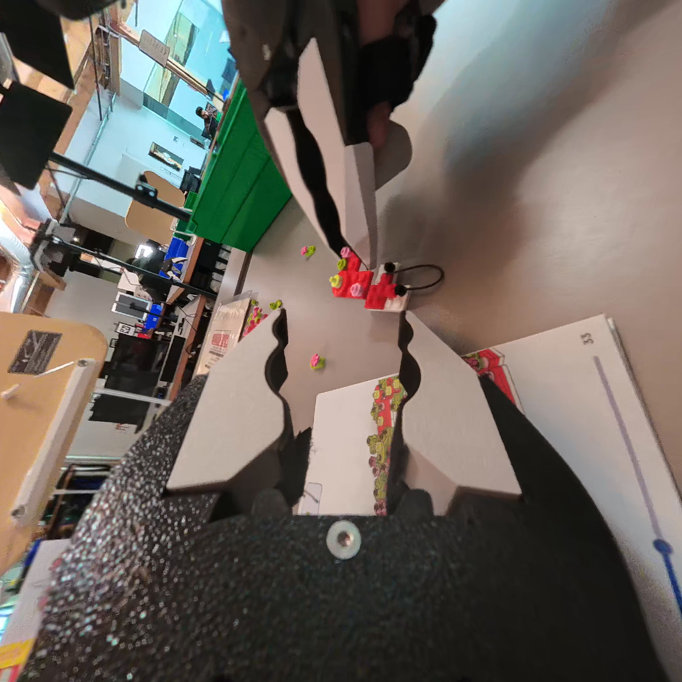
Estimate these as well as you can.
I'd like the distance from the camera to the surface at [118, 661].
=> 0.038 meters
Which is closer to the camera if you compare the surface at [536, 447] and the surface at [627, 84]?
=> the surface at [536, 447]
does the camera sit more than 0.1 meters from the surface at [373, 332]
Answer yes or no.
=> yes
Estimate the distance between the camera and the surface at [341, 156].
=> 0.135 meters
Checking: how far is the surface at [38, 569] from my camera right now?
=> 0.394 meters
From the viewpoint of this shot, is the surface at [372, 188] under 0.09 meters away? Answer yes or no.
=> no
